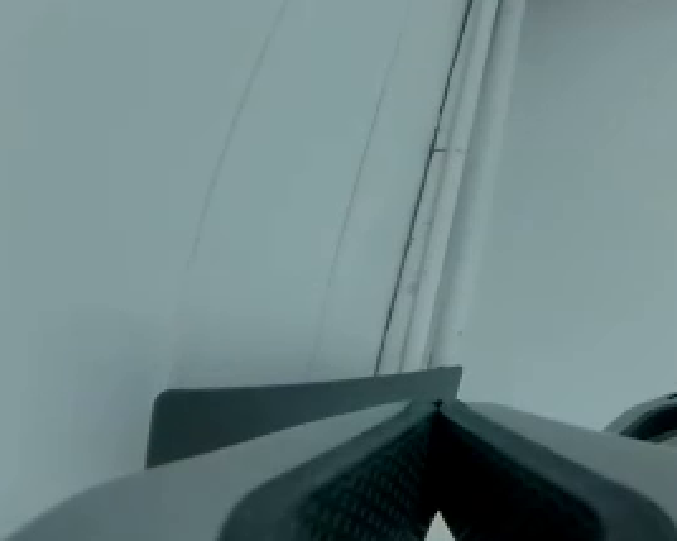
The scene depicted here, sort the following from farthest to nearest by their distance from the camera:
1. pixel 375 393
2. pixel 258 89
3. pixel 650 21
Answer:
pixel 650 21
pixel 375 393
pixel 258 89

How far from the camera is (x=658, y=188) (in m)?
0.888

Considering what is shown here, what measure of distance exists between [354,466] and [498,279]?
1.184 meters

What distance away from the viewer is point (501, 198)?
1.185 metres

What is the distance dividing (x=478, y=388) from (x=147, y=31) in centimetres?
119.2

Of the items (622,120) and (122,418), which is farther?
(622,120)

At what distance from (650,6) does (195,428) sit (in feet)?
6.103

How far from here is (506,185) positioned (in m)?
1.182

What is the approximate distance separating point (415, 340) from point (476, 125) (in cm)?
71.3

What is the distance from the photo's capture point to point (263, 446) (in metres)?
0.087

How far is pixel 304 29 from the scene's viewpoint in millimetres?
619

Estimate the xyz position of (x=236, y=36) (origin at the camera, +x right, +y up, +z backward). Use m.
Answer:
(-0.172, 0.351, -0.532)

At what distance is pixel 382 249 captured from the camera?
2.982ft

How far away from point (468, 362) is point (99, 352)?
39.63 inches

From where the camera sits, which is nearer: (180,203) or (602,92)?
(180,203)

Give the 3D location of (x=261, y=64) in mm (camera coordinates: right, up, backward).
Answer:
(-137, 329, -577)

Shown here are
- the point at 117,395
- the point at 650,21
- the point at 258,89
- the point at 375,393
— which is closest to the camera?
the point at 117,395

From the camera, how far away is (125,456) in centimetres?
51.5

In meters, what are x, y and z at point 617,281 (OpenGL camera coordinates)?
(0.816, -0.053, -0.937)

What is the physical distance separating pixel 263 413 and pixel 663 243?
1.136 m

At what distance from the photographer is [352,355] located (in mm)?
877

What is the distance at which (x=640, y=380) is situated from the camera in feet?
2.829

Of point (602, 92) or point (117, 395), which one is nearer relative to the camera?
point (117, 395)
